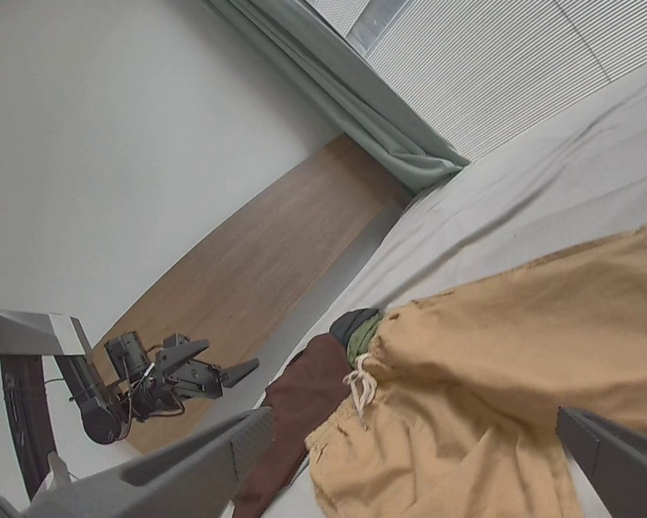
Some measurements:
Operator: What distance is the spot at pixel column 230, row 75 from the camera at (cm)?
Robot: 132.6 centimeters
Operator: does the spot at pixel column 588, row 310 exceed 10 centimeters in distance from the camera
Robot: Yes
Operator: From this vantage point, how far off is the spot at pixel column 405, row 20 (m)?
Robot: 0.987 meters
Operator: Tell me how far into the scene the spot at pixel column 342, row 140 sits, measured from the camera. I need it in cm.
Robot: 141.9 centimeters
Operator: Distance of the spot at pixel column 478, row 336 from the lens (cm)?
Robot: 32.0 centimeters
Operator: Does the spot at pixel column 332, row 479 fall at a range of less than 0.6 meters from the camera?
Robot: Yes
